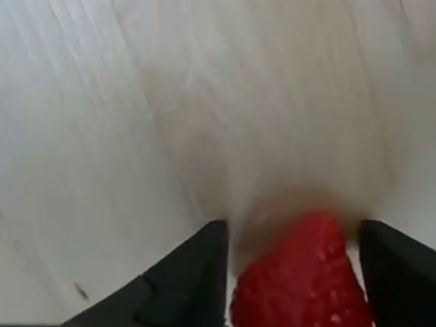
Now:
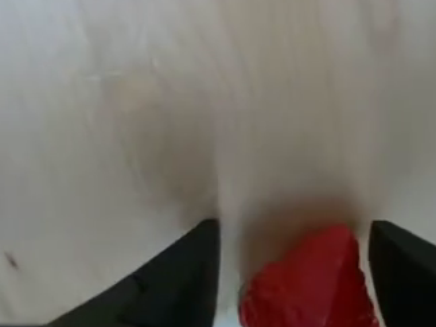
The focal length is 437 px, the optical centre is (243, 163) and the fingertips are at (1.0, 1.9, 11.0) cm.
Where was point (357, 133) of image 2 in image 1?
[398, 142]
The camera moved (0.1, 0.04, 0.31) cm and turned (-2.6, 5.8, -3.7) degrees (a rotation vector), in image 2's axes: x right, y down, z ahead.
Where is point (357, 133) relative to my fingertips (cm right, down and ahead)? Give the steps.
Match in image 1: (398, 142)
Lens distortion: small
With the camera's turn undone = (398, 142) rotated by (2.6, -5.8, 3.7) degrees = (352, 131)
Parallax in x = 352 − 357 = -5 px, too small to triangulate
Depth ≈ 9.7 cm
Right of the camera = (x − centre x) × depth / focal length = (357 − 243) × 9.7 / 437 = 2.5 cm
Down from the camera = (y − centre y) × depth / focal length = (133 − 163) × 9.7 / 437 = -0.7 cm
From the fingertips = (right, down, depth) − fingertips = (2.5, -0.7, 9.7) − (1.0, 1.9, 11.0) = (1.5, -2.6, -1.3) cm
Between the fingers? no
